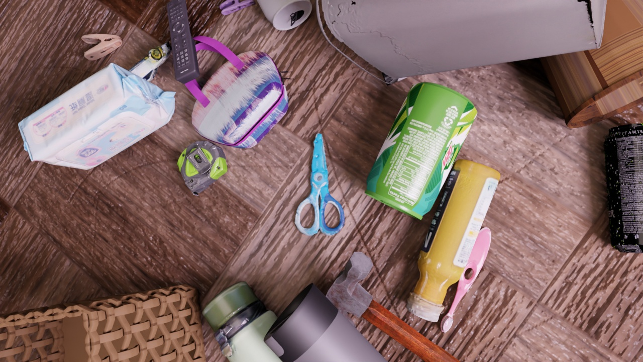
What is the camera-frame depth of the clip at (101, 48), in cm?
69.0
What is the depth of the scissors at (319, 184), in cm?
60.1
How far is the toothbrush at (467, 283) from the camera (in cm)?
54.6
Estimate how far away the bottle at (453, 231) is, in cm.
53.6
